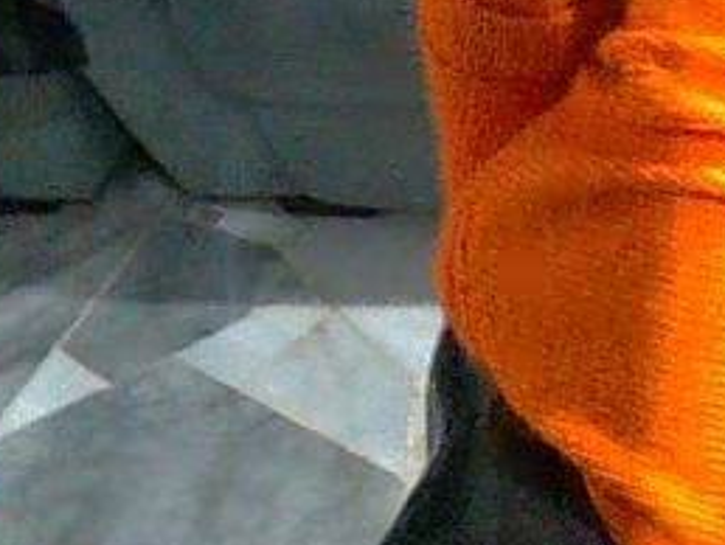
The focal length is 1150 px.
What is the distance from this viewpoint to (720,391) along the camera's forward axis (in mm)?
61

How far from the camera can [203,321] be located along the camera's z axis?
1.27 meters

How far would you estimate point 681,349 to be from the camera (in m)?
0.06

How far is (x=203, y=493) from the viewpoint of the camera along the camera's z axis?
1115 mm

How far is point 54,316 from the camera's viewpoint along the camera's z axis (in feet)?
4.41

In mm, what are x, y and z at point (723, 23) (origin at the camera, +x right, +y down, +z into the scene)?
(22, -15, 67)

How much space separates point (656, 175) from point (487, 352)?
0.62 inches

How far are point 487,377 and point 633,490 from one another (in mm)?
15

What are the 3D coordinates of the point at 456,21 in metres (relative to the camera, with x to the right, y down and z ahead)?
(0.006, -0.017, 0.077)

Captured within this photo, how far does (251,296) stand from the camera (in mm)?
1279

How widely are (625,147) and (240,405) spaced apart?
1.13 m

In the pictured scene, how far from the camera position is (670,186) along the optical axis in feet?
0.21

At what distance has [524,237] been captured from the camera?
0.07 meters

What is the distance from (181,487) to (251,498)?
0.08 m

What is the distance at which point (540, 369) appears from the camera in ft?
0.22

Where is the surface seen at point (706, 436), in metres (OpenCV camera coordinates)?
(0.019, 0.009, 0.061)
